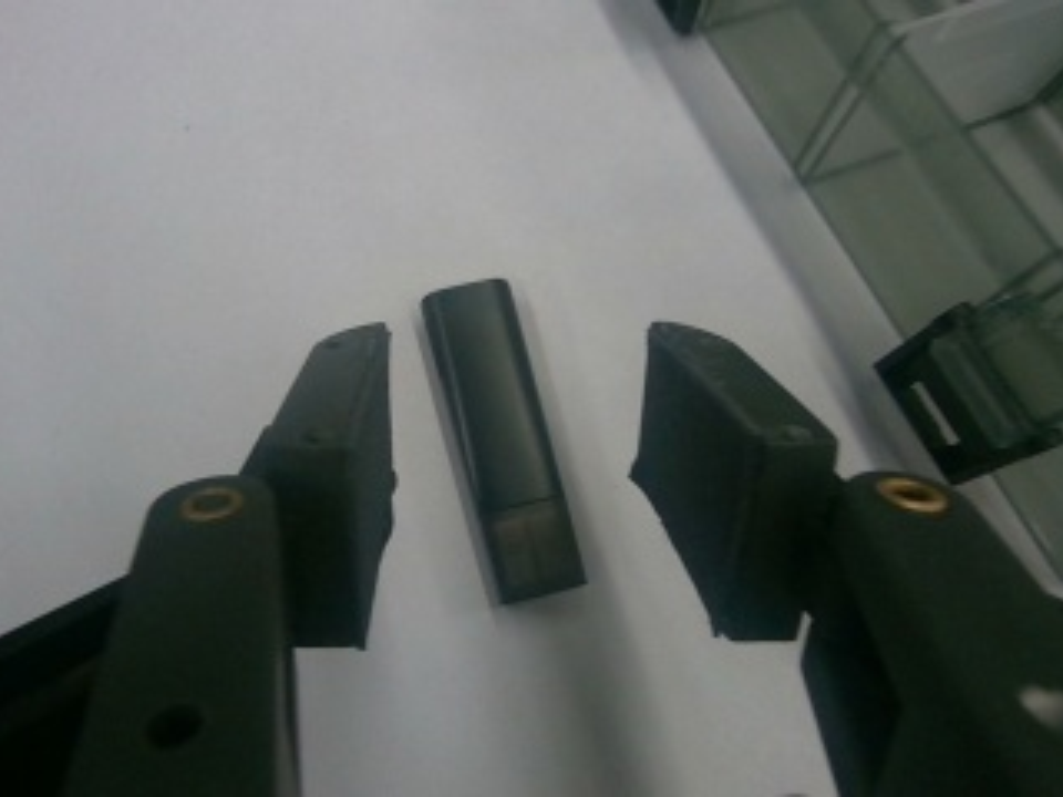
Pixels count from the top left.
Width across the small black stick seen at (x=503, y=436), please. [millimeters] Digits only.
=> 16
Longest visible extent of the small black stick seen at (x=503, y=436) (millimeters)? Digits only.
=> 60
